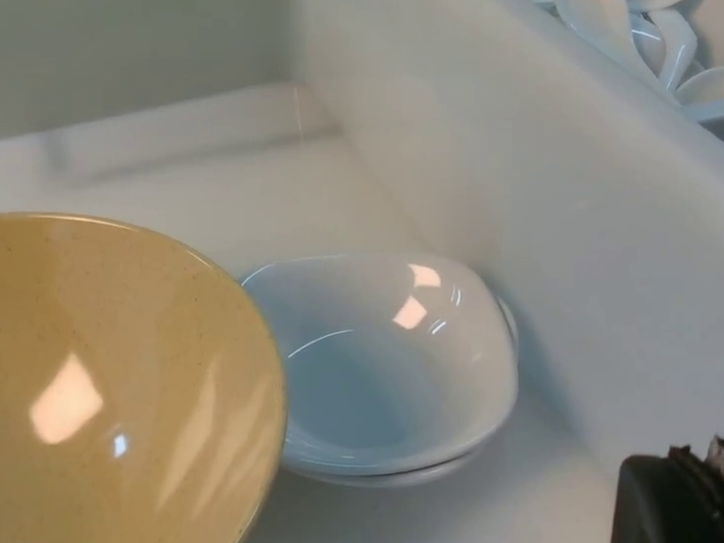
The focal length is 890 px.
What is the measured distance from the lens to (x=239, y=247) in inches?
19.44

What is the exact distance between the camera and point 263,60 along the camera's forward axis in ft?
1.99

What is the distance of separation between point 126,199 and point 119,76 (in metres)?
0.10

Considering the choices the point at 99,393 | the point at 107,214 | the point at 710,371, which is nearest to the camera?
the point at 710,371

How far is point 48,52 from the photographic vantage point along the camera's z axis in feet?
1.80

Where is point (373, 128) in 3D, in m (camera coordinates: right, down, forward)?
(0.007, -0.085, 0.525)

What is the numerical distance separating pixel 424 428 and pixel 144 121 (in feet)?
1.02

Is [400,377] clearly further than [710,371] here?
Yes

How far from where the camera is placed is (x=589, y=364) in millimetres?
371

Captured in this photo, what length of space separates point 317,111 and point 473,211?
0.20 meters

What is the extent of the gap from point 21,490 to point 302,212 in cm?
22.9

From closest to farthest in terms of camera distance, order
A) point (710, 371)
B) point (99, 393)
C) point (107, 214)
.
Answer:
point (710, 371) < point (99, 393) < point (107, 214)

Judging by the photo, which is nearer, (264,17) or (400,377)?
(400,377)

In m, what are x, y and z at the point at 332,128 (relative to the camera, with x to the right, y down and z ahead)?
(-0.019, -0.094, 0.583)

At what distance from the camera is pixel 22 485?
0.35m

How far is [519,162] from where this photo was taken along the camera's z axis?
0.39m

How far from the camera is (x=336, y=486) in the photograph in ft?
1.23

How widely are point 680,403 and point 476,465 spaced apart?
95 mm

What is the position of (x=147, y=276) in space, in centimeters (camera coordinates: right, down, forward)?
(-8.9, 0.2, 36.9)

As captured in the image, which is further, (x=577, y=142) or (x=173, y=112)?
(x=173, y=112)

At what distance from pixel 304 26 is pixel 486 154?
0.22 metres

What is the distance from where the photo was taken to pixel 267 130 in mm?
583

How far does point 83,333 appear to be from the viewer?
37.4 cm
